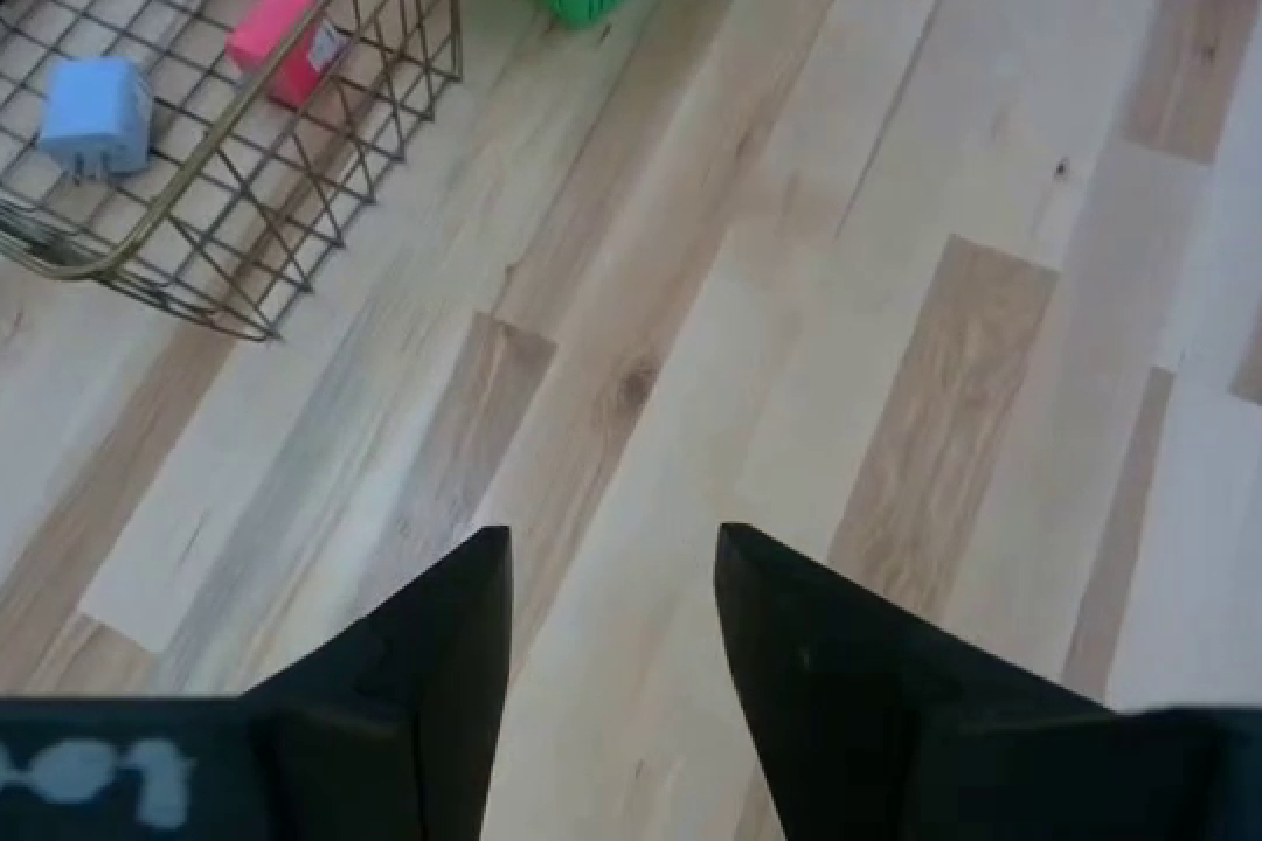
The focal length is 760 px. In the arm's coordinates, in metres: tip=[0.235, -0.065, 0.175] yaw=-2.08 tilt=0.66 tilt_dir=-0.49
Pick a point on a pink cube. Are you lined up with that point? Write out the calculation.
Pink cube: pixel (295, 89)
Spot straight below the gripper: (592, 629)
Error right in the image ≈ -0.133 m
Error up in the image ≈ 0.242 m
Image right, in the arm's axes = (cos(yaw), sin(yaw)) = (cos(-2.08), sin(-2.08)) = (-0.487, -0.873)
Image up, in the arm's axes = (-sin(yaw), cos(yaw)) = (0.873, -0.487)
Move = error right * image right + error up * image up = -0.133 * (-0.487, -0.873) + 0.242 * (0.873, -0.487) = (0.276, -0.002) m
New position = tip + move = (0.235, -0.065) + (0.276, -0.002) = (0.511, -0.067) m
Distance to move = sqrt(0.276^2 + (-0.002)^2) = 0.276 m
Lined up (within 0.02 m)? 0.276 >= 0.02, so no
